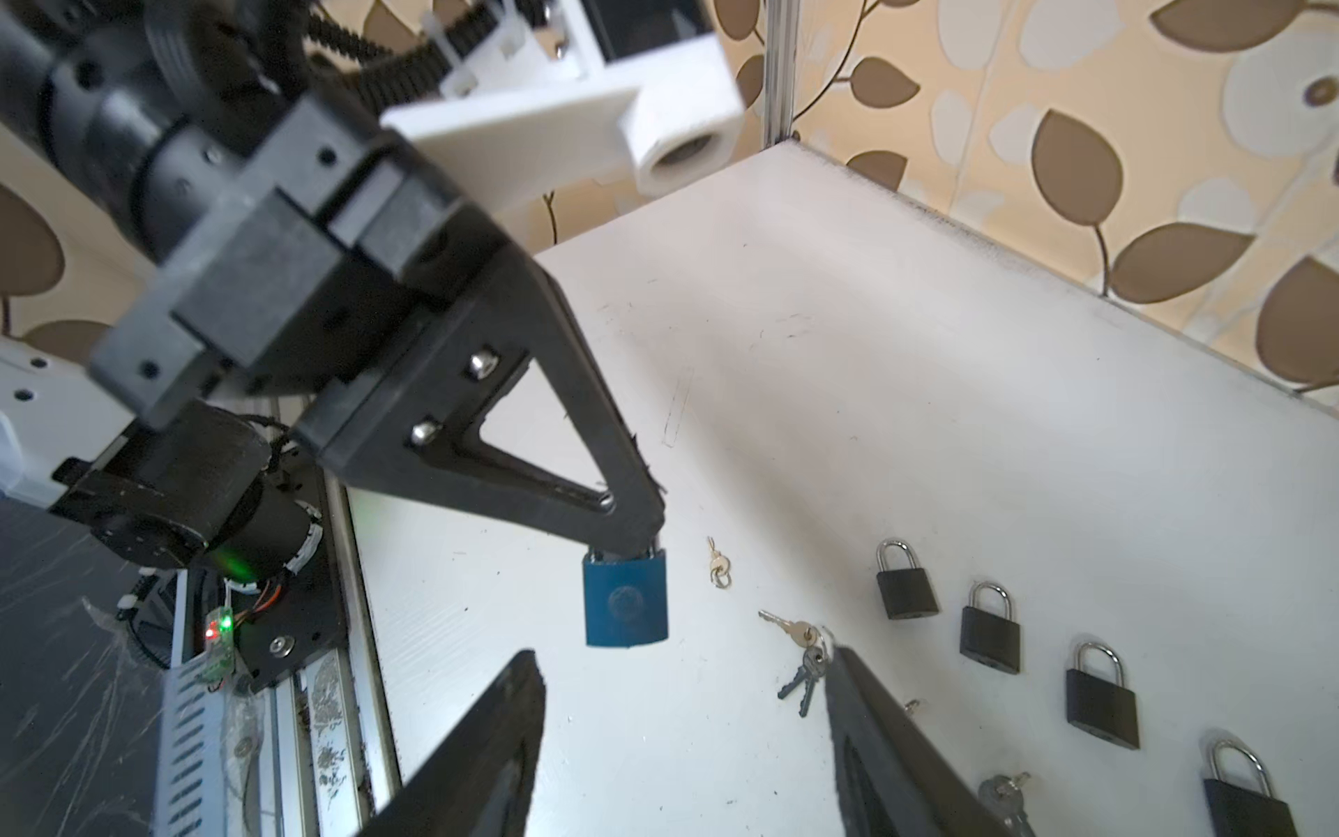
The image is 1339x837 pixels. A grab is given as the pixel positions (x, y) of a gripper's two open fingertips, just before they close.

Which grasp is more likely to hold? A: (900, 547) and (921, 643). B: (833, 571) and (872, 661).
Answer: A

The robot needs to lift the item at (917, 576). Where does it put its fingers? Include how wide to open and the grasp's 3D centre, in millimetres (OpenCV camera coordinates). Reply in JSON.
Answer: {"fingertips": [[864, 596], [943, 589]], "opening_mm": 54, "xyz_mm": [150, 121, 325]}

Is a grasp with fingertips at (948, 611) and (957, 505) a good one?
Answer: No

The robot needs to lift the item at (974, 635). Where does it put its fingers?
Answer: [[930, 663], [1041, 614]]

